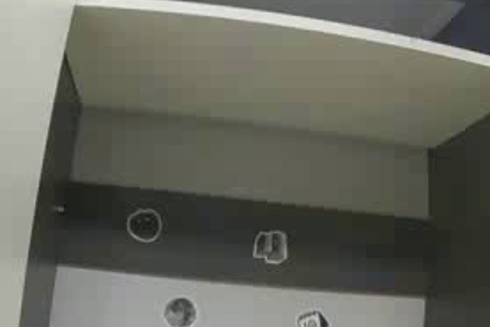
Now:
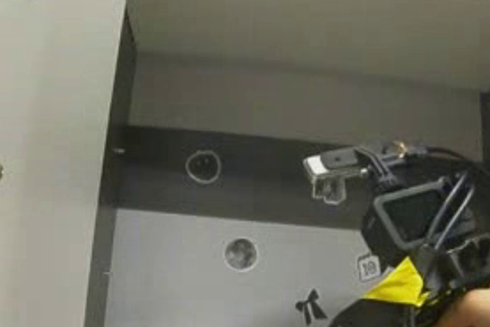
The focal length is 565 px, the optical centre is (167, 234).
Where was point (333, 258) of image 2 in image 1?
[274, 317]
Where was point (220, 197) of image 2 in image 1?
[161, 256]
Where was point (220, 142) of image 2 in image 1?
[160, 198]
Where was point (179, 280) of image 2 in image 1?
out of view
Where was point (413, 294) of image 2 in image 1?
moved
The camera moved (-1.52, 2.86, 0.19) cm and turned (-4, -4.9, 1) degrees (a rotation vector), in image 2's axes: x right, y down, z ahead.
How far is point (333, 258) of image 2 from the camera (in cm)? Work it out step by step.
Same point in image 1: (274, 317)
Lens distortion: too large to triangulate
Estimated depth ≈ 65.4 cm
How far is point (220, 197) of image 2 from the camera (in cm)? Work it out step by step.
Same point in image 1: (161, 256)
Lens distortion: too large to triangulate
Estimated depth ≈ 66.2 cm
